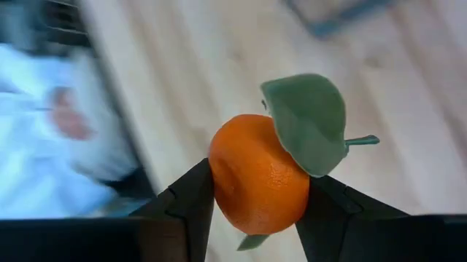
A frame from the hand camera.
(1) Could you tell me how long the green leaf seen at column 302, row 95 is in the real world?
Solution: approx. 0.034 metres
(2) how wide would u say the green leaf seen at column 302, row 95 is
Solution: approx. 0.023 metres
